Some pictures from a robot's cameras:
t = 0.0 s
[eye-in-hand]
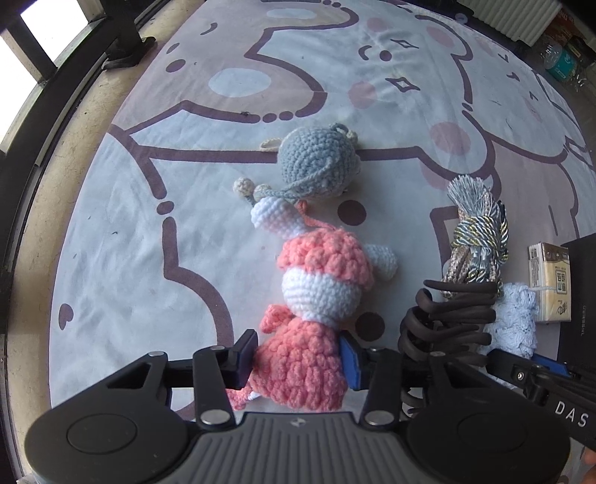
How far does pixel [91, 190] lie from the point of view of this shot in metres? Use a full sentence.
The estimated depth of pixel [91, 190] from the camera is 0.210 m.
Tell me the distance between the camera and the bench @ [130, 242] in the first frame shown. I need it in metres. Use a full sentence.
The camera sees the bench @ [130, 242] in the first frame shown at a depth of 0.198 m.
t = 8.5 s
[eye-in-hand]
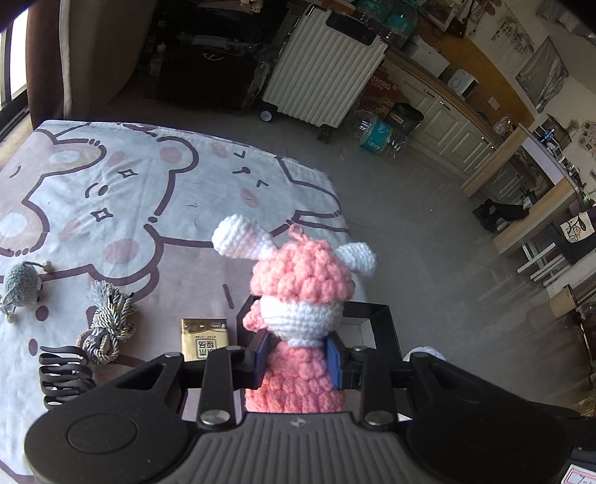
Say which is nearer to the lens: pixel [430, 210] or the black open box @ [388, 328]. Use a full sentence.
In the depth comparison of pixel [430, 210] and the black open box @ [388, 328], the closer one is the black open box @ [388, 328].
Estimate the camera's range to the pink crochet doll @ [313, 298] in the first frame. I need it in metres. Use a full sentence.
The pink crochet doll @ [313, 298] in the first frame is at a depth of 0.146 m.
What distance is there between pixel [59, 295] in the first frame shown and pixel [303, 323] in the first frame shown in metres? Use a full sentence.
From pixel [59, 295] in the first frame shown to pixel [303, 323] in the first frame shown it is 0.235 m.
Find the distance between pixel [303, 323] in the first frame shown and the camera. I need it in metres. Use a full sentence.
The z-distance from the camera to pixel [303, 323] in the first frame shown is 0.146 m.
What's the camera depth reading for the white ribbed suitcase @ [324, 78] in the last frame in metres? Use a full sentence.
The distance from the camera to the white ribbed suitcase @ [324, 78] in the last frame comes out to 0.889 m.
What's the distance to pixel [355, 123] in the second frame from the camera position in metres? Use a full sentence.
The distance from the camera to pixel [355, 123] in the second frame comes out to 1.254 m.
